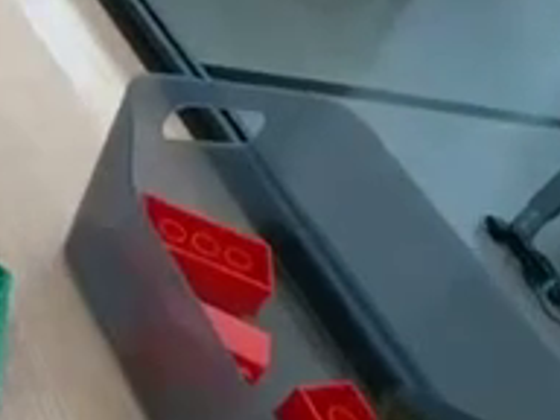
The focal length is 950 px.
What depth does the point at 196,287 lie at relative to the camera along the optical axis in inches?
15.62

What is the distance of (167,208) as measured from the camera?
0.405 m

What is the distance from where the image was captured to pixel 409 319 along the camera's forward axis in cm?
42.6

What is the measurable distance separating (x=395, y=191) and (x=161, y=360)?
5.62 inches

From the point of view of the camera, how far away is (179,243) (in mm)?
394

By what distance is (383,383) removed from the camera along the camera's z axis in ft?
1.411

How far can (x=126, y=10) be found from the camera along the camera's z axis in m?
0.567

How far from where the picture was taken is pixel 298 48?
2.958 metres

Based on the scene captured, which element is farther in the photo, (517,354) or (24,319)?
(517,354)

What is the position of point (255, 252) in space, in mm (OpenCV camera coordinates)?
(-12, 19, 422)

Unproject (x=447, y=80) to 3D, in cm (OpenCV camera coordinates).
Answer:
(53.8, -43.0, 339.6)

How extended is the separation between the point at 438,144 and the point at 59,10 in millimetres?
2513

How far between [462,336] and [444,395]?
0.026 meters

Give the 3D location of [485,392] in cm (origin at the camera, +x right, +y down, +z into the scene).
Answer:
(8.0, 7.4, 40.0)

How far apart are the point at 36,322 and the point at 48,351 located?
0.015 m

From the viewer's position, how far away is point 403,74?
3.233 metres

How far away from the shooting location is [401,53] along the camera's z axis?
3.354 m

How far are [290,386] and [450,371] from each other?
6.6 centimetres

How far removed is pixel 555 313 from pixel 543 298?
2.07 inches
